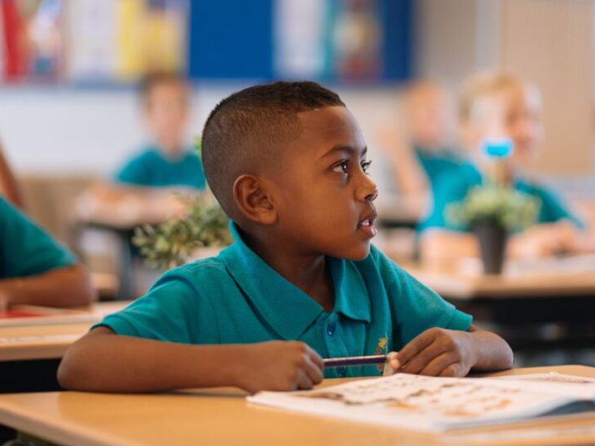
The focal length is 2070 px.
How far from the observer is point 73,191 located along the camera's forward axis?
10.5 meters

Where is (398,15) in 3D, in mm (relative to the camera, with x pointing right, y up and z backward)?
(615, 1263, -12563)

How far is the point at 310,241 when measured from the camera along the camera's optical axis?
278cm

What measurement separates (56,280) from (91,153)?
23.0 feet

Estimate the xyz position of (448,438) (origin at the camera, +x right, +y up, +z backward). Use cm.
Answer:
(14, -20, -192)

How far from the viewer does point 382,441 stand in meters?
1.90

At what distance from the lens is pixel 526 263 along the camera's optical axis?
249 inches

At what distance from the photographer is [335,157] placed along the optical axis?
274cm

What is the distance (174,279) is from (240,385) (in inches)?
15.2

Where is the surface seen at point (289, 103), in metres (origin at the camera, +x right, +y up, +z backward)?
(-0.01, 0.16, -2.79)

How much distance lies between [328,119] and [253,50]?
899cm

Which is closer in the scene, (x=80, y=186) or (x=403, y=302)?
(x=403, y=302)

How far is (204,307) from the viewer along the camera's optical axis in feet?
8.72

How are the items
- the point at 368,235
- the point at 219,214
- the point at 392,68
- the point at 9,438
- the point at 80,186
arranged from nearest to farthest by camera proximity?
the point at 368,235
the point at 9,438
the point at 219,214
the point at 80,186
the point at 392,68

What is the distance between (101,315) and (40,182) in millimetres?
6526

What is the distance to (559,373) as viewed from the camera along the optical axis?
2.73 m

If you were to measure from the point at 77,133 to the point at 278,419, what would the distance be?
9.10 metres

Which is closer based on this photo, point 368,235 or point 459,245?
point 368,235

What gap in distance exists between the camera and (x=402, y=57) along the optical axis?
41.4ft

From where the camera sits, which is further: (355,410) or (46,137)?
(46,137)

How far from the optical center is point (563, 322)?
17.8 ft

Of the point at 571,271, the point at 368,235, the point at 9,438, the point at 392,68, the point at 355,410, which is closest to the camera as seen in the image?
the point at 355,410

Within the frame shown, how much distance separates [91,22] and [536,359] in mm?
3041
